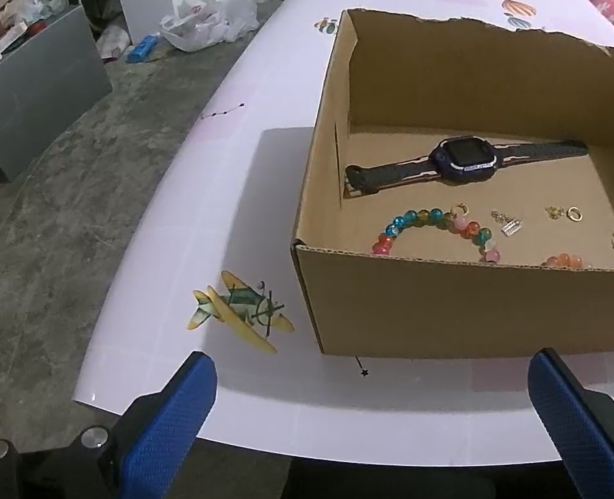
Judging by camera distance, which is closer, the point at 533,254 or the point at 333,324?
the point at 333,324

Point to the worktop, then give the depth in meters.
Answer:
(240, 145), 0.343 meters

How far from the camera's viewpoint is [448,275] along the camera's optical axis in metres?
0.139

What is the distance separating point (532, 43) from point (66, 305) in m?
1.014

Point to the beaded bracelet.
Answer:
(435,226)

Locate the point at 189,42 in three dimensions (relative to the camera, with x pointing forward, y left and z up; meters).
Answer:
(1.398, 0.502, 0.818)

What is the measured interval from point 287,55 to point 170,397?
432 mm

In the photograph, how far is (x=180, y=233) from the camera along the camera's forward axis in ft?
0.964

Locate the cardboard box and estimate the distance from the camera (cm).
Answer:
[499, 306], 15.6 cm

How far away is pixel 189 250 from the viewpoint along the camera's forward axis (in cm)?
28.4

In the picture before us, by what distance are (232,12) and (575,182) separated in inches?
63.15

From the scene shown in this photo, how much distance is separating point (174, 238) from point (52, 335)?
2.483ft

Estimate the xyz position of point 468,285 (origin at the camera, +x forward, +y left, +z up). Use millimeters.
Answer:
(143, -62, -14)

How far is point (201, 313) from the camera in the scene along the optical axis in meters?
0.253

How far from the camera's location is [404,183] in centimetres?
29.6

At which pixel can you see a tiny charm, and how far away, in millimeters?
(512, 226), 263 millimeters

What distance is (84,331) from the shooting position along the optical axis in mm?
796

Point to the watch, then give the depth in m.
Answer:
(465, 158), 0.287 m

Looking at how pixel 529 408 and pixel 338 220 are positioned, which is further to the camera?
pixel 338 220

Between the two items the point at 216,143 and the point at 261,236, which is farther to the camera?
the point at 216,143

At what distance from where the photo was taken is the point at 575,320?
6.34 inches

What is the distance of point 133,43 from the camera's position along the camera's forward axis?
5.230ft
